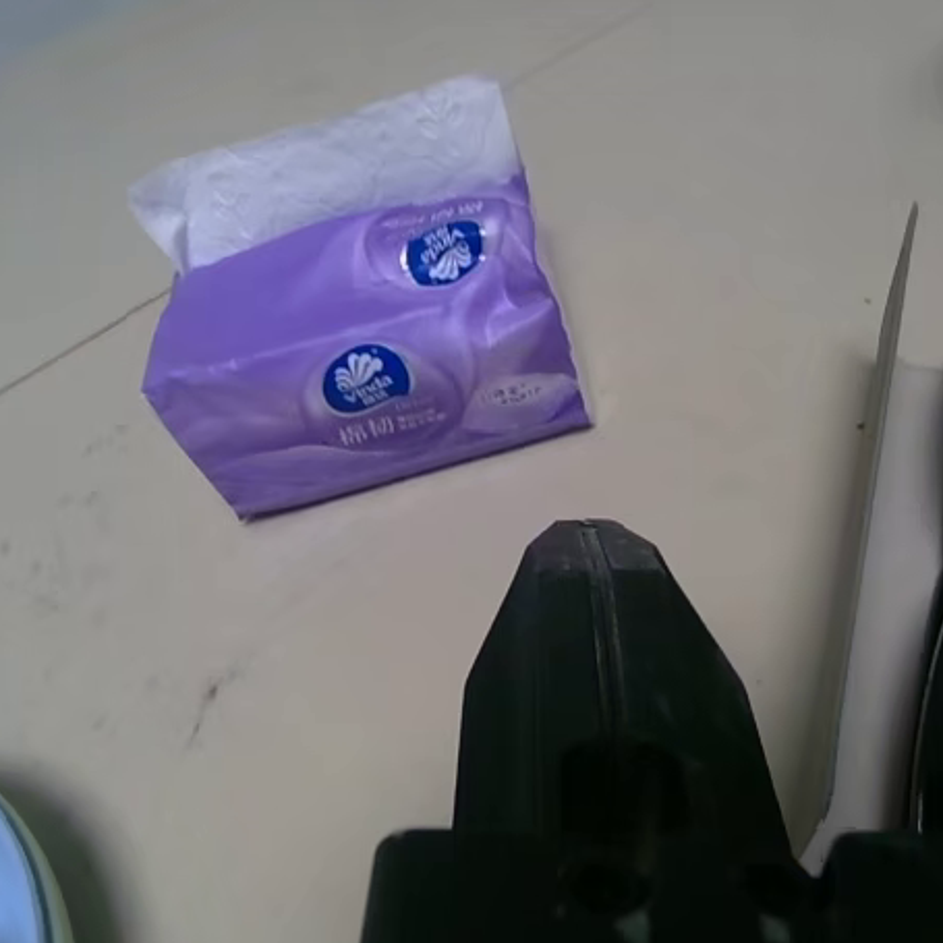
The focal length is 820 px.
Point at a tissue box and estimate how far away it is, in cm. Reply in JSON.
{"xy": [369, 347], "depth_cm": 22.0}
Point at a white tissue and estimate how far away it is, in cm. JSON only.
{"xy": [434, 144], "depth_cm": 23.0}
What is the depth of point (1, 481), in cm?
32.6
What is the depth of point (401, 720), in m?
0.21
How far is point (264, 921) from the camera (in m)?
0.18
